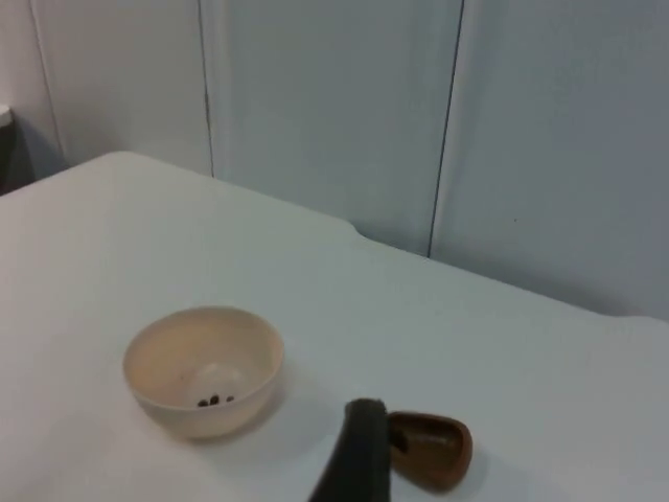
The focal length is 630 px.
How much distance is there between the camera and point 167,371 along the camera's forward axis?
62.7 cm

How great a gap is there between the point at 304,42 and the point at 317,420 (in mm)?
498

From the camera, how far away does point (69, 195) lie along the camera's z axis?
0.994 m

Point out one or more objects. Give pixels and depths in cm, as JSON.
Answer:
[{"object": "bowl", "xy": [204, 369], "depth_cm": 65.0}]

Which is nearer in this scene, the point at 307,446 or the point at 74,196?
the point at 307,446

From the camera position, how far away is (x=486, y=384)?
0.664 meters

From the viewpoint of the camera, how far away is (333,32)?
808mm

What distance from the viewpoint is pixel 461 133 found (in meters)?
0.787

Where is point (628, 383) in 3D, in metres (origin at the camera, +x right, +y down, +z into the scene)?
(0.309, 0.120, 0.674)

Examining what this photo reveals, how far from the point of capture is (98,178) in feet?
3.442

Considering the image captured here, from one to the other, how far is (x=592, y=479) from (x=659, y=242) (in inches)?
12.04

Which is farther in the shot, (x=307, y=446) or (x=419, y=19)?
(x=419, y=19)

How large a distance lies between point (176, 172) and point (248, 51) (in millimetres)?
275

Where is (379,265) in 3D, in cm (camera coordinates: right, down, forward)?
(6.3, -0.5, 85.5)

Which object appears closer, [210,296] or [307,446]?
[307,446]

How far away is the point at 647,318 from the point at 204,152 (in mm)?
695

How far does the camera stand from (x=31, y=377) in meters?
0.648

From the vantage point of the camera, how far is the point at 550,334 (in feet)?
2.430
